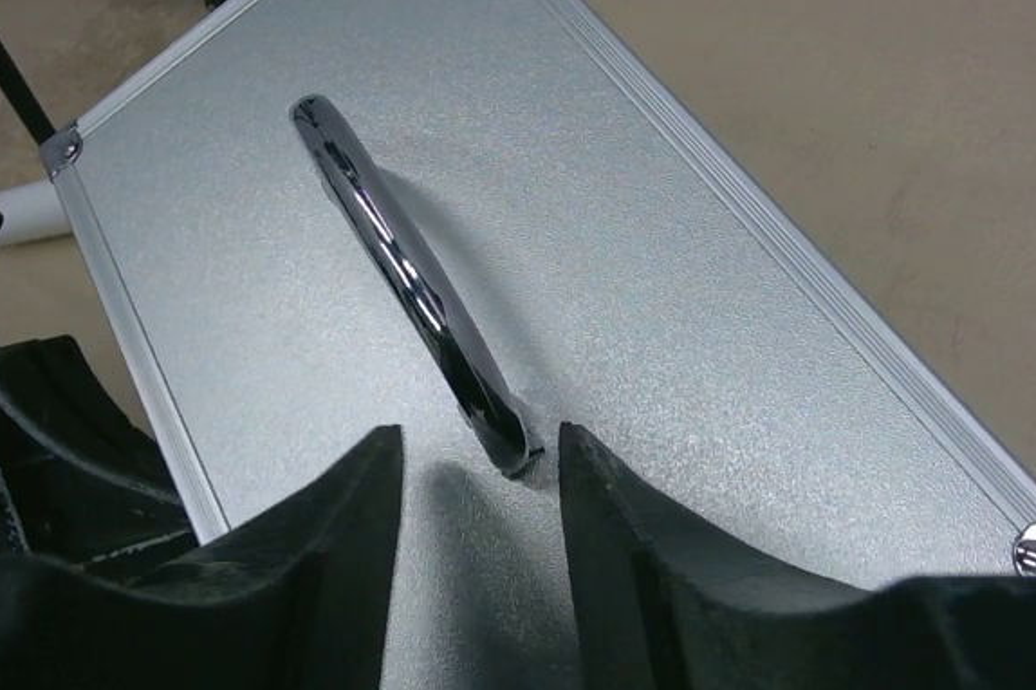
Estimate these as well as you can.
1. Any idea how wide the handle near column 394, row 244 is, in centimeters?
Close to 1.0cm.
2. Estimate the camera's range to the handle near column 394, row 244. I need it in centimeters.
13.6cm.
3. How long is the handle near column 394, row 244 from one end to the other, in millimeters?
Roughly 91mm.
